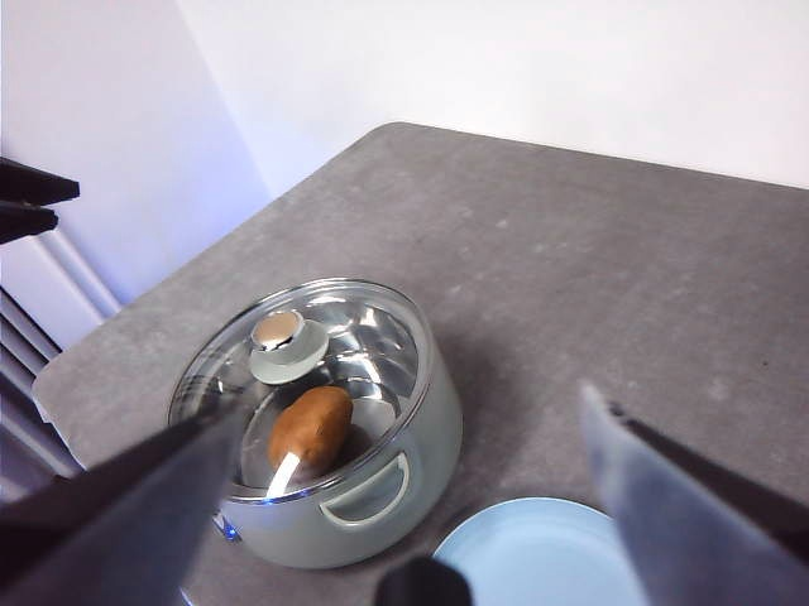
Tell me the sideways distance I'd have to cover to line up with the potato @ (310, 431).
left by 8.9 cm
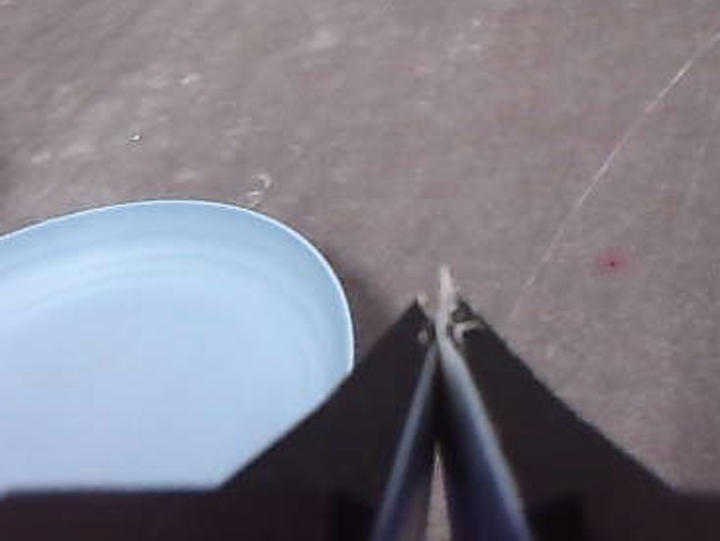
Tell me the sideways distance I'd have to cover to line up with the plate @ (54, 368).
left by 13.3 cm
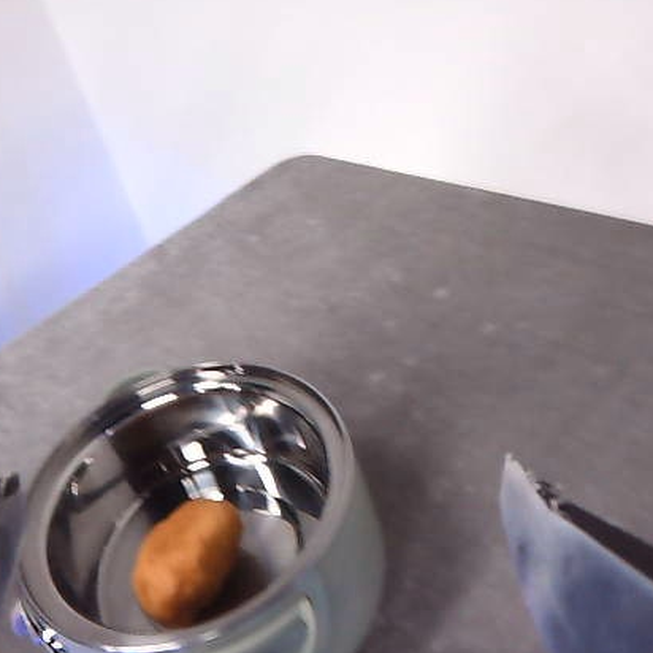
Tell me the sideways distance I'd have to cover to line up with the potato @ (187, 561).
left by 5.3 cm
